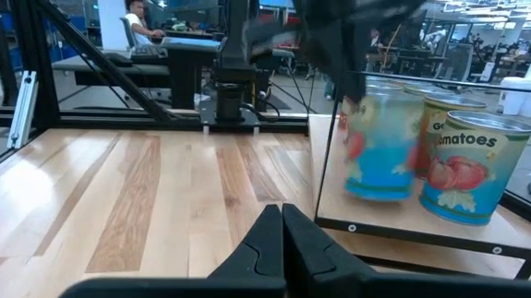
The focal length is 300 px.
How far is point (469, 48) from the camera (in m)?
3.87
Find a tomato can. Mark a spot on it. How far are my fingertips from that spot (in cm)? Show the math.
Where the fingertips would meet: pixel (277, 217), depth ≈ 10.9 cm
Tomato can: pixel (484, 137), depth ≈ 26.5 cm
Forward = object depth - fingertip depth = 26.5 - 10.9 = 15.6 cm
Right of the fingertips ≈ 20.1 cm
Down from the fingertips ≈ -4.4 cm
Straight-line distance = √(forward² + right² + down²) = √(15.6² + 20.1² + (-4.4)²) = 25.8 cm
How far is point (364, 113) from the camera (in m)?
0.30
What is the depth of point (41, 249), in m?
0.28
